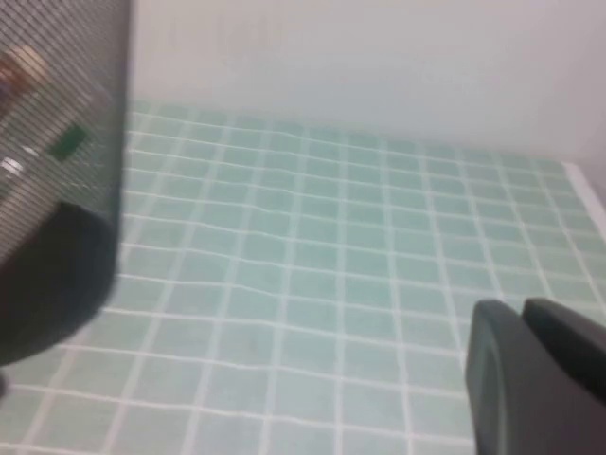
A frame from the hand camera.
Find the distance between the spot at pixel x=398, y=212 and the camera.

61.5 cm

Out of the spot at pixel x=316, y=19 and the spot at pixel x=451, y=276, which is closer in?

the spot at pixel x=451, y=276

camera to the spot at pixel x=398, y=138 distance pls

73.2 cm

What's the camera's distance to the spot at pixel x=165, y=181?

60.8 cm

What's the camera's distance to the spot at pixel x=330, y=158?

68.9 cm

